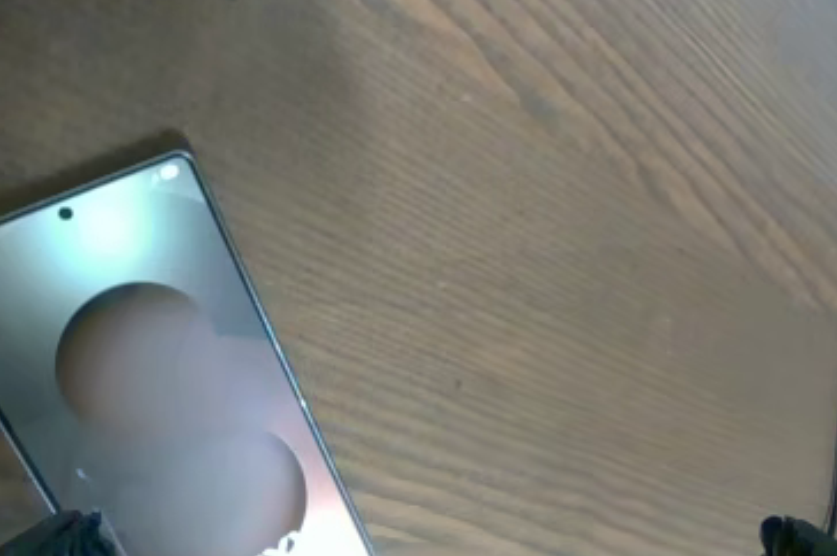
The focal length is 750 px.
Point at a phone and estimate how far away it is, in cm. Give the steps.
Position in the image: (90, 295)
Endpoints: (43, 488), (290, 371)
Span in pixels = sqrt((290 - 43)^2 + (488 - 371)^2) = 273 px
True span: about 7.6 cm
Depth = focal length * true span / span in pixels = 750 * 7.6 / 273 = 20.9 cm
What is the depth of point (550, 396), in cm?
33.1
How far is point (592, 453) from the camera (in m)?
0.35
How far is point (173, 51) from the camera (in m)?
0.22
